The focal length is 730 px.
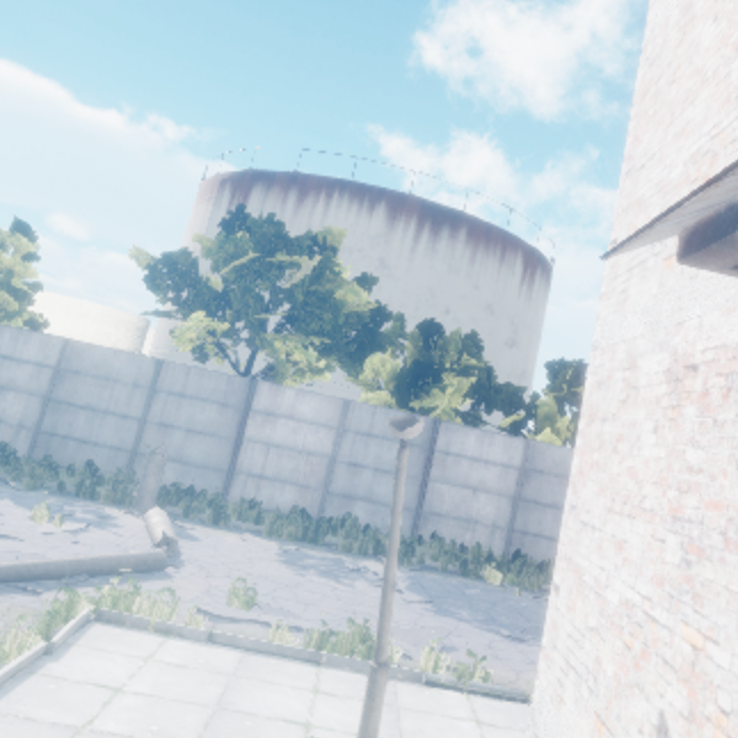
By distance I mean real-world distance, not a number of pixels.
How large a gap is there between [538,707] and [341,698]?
10.2 ft

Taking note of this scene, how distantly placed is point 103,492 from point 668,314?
1813cm

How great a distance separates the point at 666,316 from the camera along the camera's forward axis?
18.2 feet

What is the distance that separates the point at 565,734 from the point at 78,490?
50.9ft

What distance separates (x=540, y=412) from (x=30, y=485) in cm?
1761

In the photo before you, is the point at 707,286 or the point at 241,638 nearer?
the point at 707,286

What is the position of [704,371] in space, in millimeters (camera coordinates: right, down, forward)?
(2255, -1, 4695)

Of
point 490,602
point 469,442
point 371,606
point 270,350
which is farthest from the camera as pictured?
point 270,350

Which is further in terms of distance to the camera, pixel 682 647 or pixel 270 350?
pixel 270 350

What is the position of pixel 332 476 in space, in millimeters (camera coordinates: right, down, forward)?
(-953, 3088, 23288)

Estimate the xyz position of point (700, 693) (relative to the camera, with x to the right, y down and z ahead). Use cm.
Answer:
(184, 175, 411)

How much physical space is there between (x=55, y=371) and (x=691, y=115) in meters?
21.5

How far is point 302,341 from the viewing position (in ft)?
79.6

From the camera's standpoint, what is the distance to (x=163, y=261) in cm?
2449

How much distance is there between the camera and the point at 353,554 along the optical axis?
62.6ft

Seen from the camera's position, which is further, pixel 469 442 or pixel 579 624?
pixel 469 442

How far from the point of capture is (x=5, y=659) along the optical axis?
28.5ft

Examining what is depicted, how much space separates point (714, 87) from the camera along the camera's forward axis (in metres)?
5.36

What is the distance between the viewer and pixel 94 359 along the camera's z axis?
23.4 metres

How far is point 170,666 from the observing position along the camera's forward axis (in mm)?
9436

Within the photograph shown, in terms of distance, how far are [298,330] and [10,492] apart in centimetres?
960

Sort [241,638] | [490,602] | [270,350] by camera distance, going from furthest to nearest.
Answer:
[270,350], [490,602], [241,638]

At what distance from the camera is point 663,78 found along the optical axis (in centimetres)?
670
